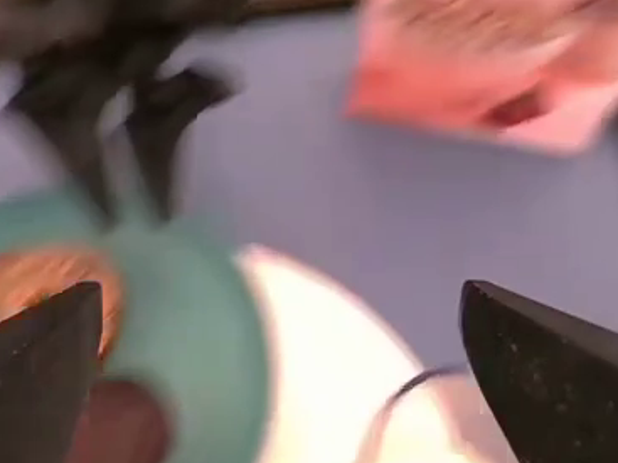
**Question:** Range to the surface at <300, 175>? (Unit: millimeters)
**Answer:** around 426 mm

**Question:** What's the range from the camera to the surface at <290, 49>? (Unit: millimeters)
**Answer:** around 497 mm

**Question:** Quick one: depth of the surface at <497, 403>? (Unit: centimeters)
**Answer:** around 10.1 cm

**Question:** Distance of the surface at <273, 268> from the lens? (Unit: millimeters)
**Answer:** around 384 mm

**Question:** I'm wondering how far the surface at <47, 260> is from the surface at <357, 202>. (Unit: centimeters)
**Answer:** around 22.6 cm

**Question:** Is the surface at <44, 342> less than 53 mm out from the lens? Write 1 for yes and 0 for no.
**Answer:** 0

